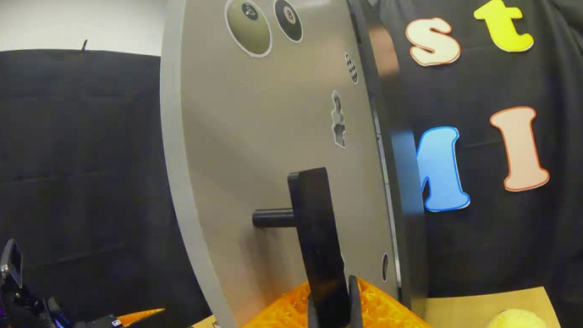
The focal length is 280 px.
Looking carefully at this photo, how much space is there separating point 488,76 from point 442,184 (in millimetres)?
441

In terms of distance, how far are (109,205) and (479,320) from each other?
5.174 ft

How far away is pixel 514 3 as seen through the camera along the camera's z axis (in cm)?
56.7

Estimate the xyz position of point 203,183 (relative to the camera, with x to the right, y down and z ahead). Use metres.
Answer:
(-0.037, 0.009, 0.107)

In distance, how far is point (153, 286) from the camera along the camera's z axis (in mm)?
1063

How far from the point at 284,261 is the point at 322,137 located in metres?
0.123

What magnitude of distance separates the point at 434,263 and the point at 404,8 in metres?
1.073

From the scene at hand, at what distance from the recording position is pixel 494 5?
0.617 m

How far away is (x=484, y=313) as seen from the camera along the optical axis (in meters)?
0.510

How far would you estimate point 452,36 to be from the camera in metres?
0.721

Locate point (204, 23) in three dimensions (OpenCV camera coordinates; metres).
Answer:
(-0.046, -0.078, 0.113)

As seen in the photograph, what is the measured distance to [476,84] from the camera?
0.680m

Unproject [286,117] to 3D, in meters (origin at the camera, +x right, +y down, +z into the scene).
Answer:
(-0.004, -0.034, 0.174)

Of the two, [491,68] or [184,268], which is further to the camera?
[184,268]

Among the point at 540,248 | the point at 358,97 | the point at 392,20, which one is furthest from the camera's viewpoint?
the point at 392,20

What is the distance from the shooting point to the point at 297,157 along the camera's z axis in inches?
7.01

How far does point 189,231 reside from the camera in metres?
0.104

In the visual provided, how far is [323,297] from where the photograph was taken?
0.107 meters

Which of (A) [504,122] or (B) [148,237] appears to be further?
(B) [148,237]

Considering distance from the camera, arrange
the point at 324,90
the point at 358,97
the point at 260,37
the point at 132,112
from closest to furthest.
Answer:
the point at 260,37
the point at 324,90
the point at 358,97
the point at 132,112

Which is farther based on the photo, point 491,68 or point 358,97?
point 491,68

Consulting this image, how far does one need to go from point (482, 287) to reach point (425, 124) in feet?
2.197

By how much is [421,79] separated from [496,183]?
0.457m
